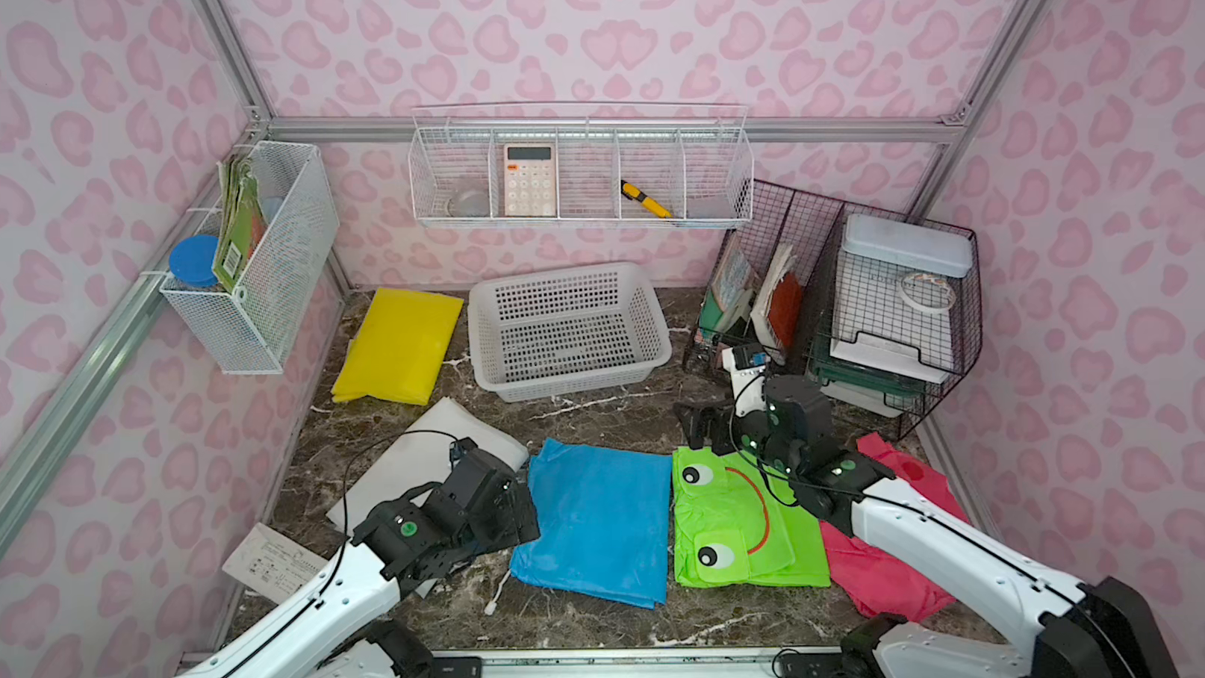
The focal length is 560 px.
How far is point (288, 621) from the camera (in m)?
0.466
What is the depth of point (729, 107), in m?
0.973
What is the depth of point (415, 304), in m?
1.207
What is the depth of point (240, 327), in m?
0.743
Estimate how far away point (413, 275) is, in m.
1.254
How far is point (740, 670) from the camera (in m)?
0.776
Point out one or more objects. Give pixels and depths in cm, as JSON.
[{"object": "yellow folded raincoat", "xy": [399, 352], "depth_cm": 111.8}, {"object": "green zip pouch", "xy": [820, 369], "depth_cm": 95.9}, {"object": "pink calculator", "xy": [529, 170], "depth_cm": 95.3}, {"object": "black wire desk organizer", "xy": [872, 316], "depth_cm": 89.8}, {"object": "clear tape roll", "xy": [466, 202], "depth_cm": 94.0}, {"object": "blue round lid", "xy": [189, 260], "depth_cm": 65.9}]
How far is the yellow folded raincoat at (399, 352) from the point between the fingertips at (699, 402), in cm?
61.5
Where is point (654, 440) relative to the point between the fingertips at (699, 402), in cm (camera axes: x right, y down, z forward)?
-4.8, 8.9, 15.8
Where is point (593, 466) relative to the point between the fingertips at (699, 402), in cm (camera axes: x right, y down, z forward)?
-15.8, 11.7, 8.9
